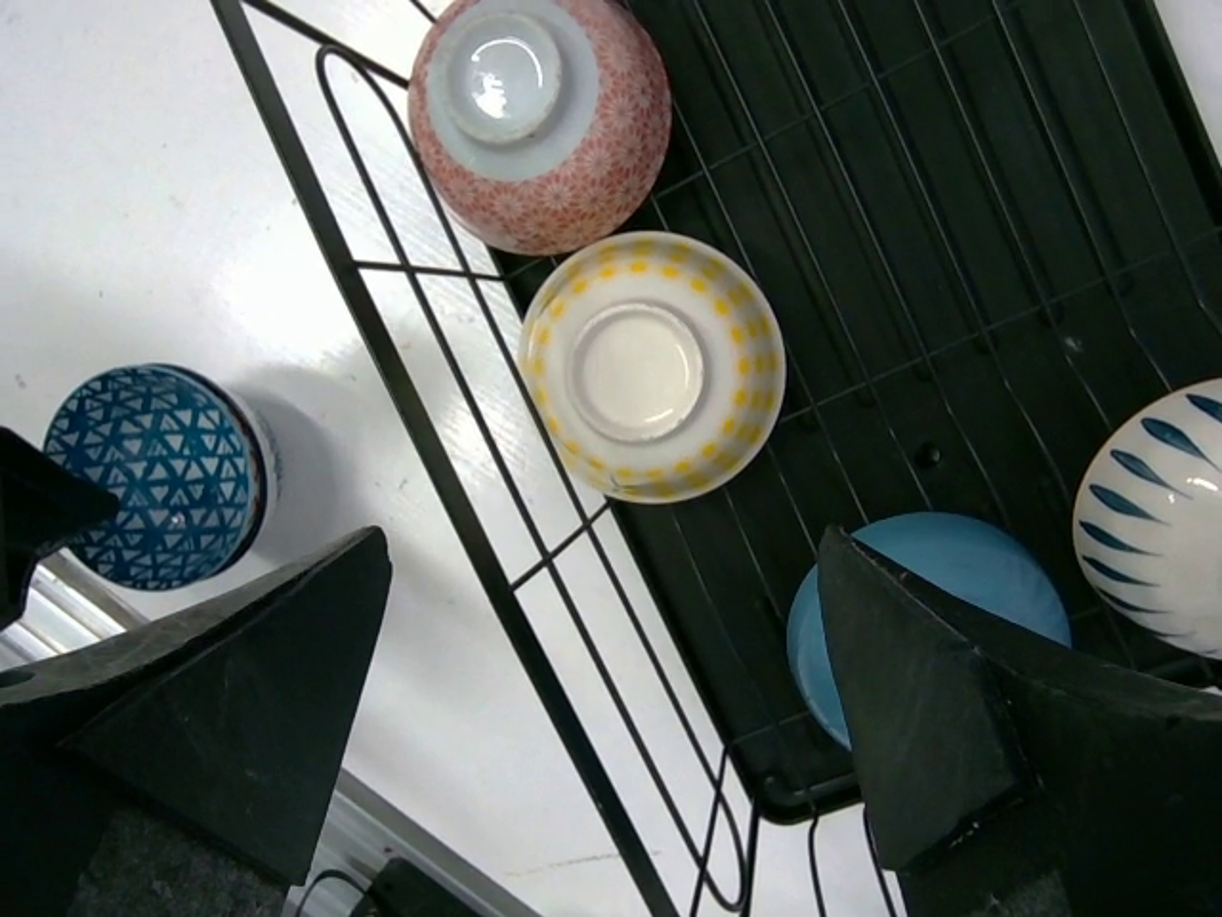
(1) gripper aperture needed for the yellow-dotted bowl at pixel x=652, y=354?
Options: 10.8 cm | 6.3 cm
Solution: 10.8 cm
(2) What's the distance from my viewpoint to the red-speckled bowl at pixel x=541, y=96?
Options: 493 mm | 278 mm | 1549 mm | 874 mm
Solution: 278 mm
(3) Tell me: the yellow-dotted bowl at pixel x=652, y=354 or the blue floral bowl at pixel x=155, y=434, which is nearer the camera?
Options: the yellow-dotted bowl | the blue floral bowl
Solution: the yellow-dotted bowl
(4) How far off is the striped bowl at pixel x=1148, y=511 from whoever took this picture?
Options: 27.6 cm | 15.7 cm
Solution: 27.6 cm
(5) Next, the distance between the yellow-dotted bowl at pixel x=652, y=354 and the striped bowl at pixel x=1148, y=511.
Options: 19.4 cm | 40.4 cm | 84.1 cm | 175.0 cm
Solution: 19.4 cm
